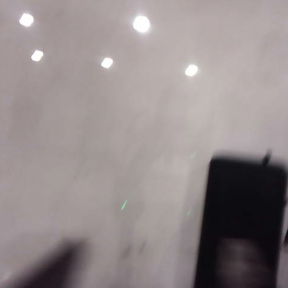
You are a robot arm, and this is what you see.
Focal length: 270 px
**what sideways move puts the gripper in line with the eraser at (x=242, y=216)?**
My estimate is 5.0 centimetres to the right.

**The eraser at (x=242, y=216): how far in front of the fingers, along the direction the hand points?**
Looks like 5.4 centimetres.

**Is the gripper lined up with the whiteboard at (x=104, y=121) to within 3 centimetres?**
no

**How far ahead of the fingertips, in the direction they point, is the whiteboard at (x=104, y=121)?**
That'd be 14.1 centimetres.

